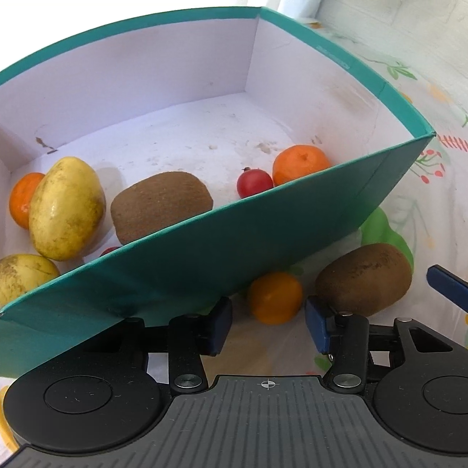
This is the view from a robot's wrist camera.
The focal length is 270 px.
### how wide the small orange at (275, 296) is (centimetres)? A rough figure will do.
Looks like 3 centimetres.

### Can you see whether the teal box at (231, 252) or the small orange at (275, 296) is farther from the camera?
The small orange, by depth.

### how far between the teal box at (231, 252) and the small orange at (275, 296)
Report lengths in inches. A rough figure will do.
Best guess: 2 inches.

